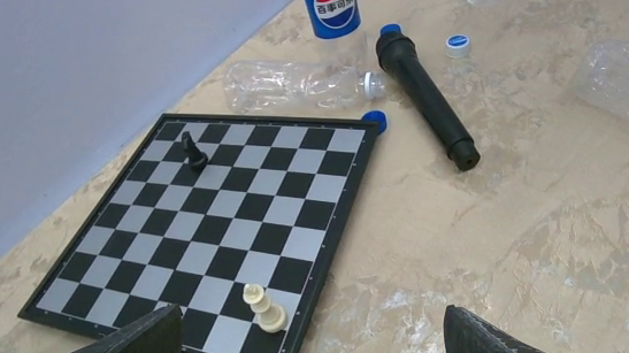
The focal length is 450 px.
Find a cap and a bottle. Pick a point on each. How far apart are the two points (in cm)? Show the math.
Cap: at (458, 43), depth ≈ 57.0 cm
Bottle: at (258, 87), depth ≈ 57.8 cm
Offset in the image plane ≈ 26.3 cm
Depth offset = 57.8 - 57.0 = 0.8 cm
Total distance = sqrt(offset in the image plane^2 + depth offset^2) = sqrt(26.3^2 + 0.8^2) = 26.3 cm
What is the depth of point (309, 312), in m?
0.39
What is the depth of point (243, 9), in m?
0.73
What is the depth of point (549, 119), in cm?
48.3
